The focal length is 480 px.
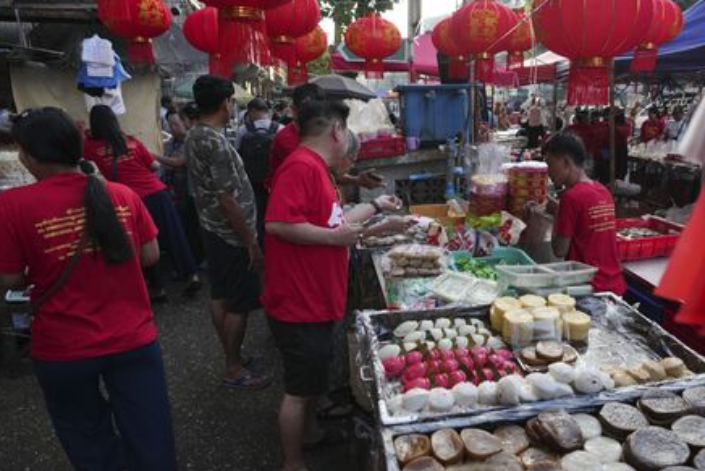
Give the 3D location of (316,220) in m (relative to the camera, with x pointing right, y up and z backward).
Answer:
(-0.20, 0.09, -2.70)

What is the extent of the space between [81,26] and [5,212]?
7.86 m

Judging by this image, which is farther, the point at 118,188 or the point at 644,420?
the point at 118,188

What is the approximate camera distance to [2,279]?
2367mm

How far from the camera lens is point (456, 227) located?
181 inches

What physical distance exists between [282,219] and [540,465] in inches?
65.3

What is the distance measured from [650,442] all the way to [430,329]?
1.19 metres

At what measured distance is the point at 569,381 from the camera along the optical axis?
209 centimetres

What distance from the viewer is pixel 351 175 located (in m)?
5.54

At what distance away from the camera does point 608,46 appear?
10.8 feet

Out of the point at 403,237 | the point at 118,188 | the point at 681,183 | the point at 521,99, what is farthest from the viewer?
the point at 521,99

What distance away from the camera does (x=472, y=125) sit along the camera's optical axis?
6189 mm

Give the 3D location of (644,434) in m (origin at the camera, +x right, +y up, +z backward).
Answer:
(1.12, -0.76, -1.77)

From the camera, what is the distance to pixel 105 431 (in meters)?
2.79

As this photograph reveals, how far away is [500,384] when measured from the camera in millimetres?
2077

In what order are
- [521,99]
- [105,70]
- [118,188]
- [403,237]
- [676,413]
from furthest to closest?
[521,99] > [105,70] > [403,237] > [118,188] > [676,413]

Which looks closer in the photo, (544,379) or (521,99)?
(544,379)

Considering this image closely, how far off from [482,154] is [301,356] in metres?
3.09

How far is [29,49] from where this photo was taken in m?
7.34

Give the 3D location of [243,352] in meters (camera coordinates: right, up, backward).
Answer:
(-1.06, -1.14, -4.84)

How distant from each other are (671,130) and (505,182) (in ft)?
32.5

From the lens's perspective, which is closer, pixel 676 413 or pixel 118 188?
pixel 676 413

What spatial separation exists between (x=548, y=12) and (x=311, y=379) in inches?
119
